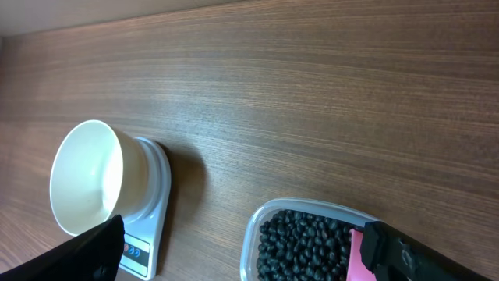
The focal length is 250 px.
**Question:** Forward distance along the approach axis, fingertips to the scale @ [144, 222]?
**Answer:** 9.4 in.

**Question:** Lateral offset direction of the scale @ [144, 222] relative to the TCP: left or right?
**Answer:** Left.

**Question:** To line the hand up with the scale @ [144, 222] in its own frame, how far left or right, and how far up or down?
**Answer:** 6.5 in to the left and 8.4 in down.

